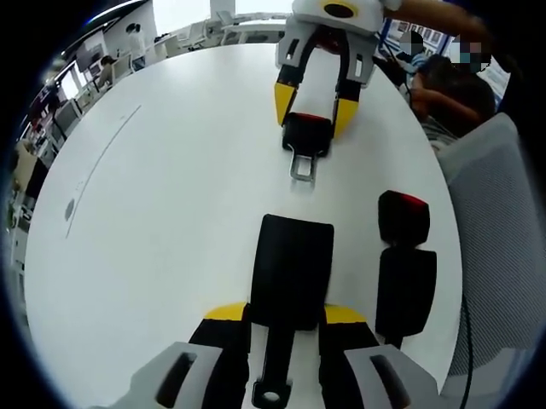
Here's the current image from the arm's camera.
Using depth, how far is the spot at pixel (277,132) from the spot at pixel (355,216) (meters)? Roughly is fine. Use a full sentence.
The actual distance between the spot at pixel (277,132) and the spot at pixel (355,216) is close to 0.13 m.
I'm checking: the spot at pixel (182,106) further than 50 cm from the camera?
No
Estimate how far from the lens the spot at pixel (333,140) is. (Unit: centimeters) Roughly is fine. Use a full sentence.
In this image, the depth of the spot at pixel (333,140) is roughly 20 cm.
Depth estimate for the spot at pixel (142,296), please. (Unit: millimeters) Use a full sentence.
The camera sees the spot at pixel (142,296) at a depth of 120 mm.
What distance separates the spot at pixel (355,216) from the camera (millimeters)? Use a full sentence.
The camera sees the spot at pixel (355,216) at a depth of 161 mm.
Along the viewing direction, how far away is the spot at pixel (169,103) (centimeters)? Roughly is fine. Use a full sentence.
The spot at pixel (169,103) has a depth from the camera of 22 cm.
